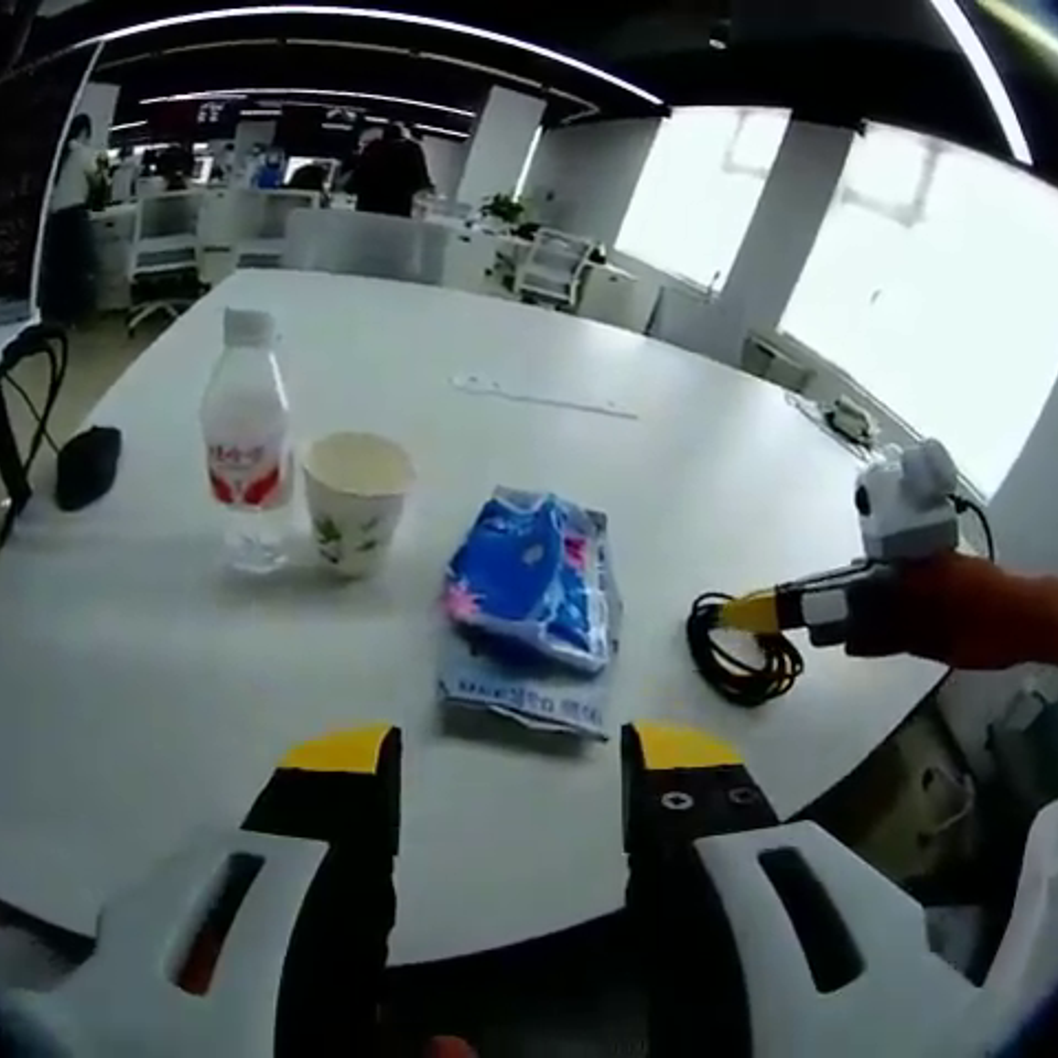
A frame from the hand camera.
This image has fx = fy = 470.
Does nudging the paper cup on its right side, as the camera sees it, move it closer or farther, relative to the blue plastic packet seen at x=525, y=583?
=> farther
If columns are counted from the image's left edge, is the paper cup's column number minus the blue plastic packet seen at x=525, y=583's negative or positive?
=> negative
